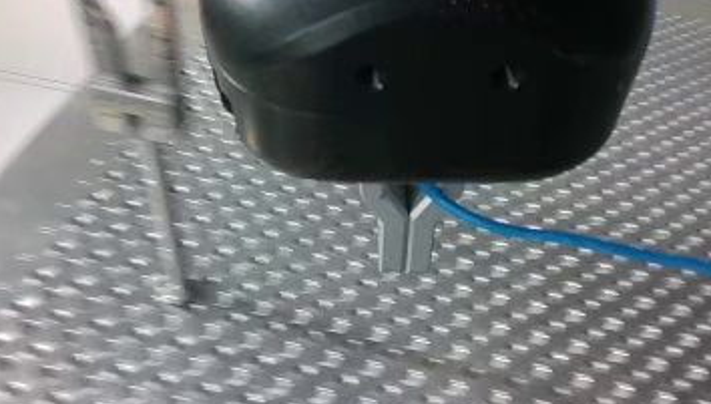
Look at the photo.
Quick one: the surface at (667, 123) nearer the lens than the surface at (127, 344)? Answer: no
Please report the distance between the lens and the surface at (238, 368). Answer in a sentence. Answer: The surface at (238, 368) sits about 11.2 inches away.
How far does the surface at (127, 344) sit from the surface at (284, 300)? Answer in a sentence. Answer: I'd say 3.1 inches.
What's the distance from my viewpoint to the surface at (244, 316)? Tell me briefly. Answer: Estimated at 12.0 inches.
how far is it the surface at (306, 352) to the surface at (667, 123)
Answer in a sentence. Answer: It comes to 13.8 inches.
